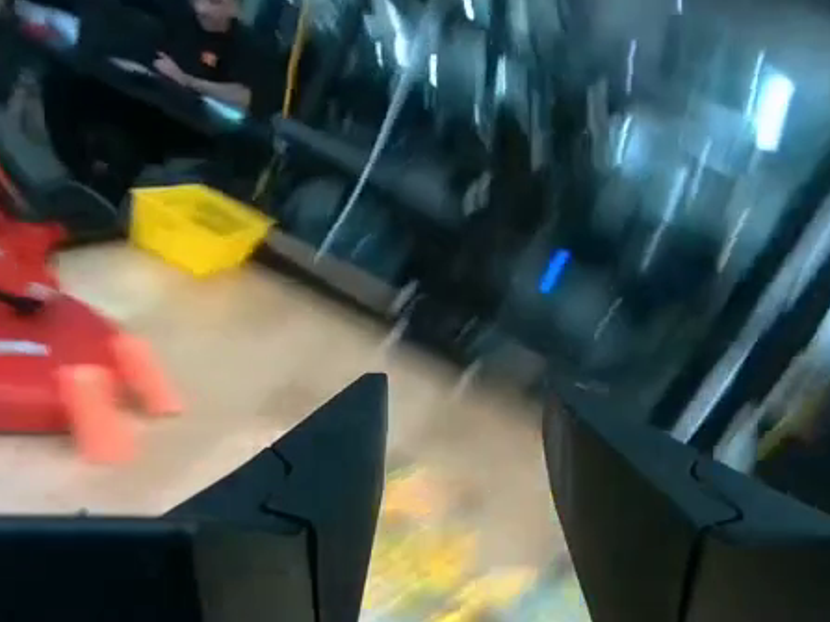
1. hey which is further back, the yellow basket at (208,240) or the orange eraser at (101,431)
The yellow basket
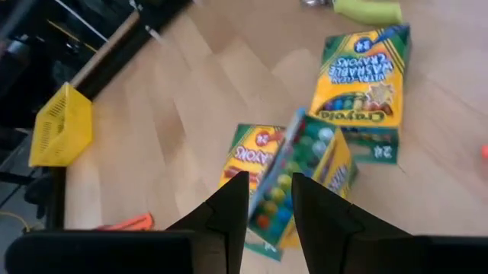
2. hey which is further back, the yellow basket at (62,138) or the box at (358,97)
The yellow basket
